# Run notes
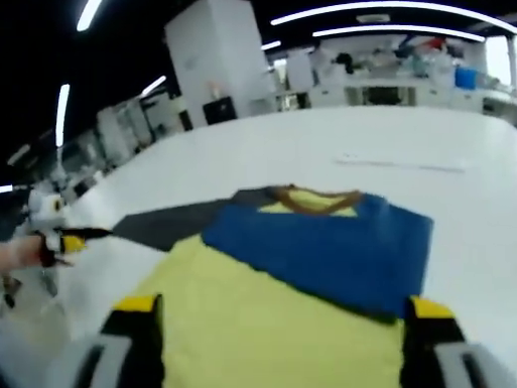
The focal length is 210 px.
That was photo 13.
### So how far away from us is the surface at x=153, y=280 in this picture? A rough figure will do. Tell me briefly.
About 27 cm from the camera.

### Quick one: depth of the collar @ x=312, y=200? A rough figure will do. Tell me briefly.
Close to 32 cm.

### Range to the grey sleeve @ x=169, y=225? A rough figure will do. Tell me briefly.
About 39 cm from the camera.

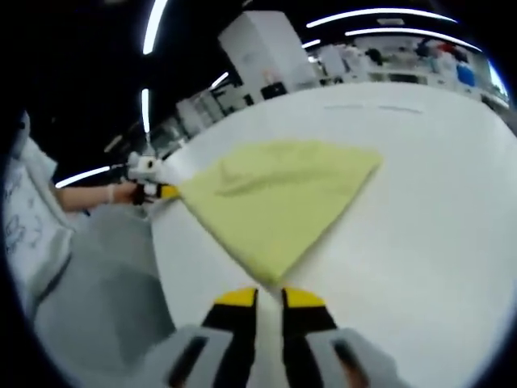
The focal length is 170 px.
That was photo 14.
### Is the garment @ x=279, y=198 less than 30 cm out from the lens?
yes

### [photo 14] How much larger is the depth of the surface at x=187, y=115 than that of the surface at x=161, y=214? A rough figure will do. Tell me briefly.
Around 414 cm, I think.

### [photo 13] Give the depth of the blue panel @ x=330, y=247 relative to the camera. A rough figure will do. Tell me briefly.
The blue panel @ x=330, y=247 sits about 23 cm away.

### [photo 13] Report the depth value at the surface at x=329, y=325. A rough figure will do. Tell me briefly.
Roughly 16 cm from the viewpoint.

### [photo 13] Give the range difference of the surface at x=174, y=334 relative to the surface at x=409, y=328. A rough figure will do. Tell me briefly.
About 12 cm further away.

